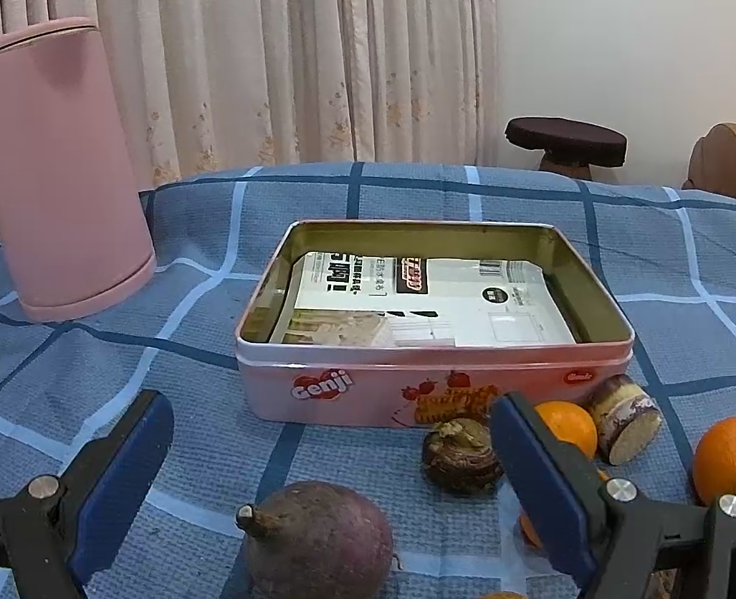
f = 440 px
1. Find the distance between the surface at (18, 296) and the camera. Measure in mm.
290 millimeters
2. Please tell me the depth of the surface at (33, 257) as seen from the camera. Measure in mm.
265 millimeters
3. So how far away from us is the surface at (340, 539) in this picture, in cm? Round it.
12 centimeters
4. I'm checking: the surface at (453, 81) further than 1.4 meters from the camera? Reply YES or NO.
YES
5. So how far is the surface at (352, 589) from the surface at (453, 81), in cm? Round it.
220 centimeters
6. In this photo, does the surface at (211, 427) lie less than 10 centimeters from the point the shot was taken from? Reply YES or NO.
NO
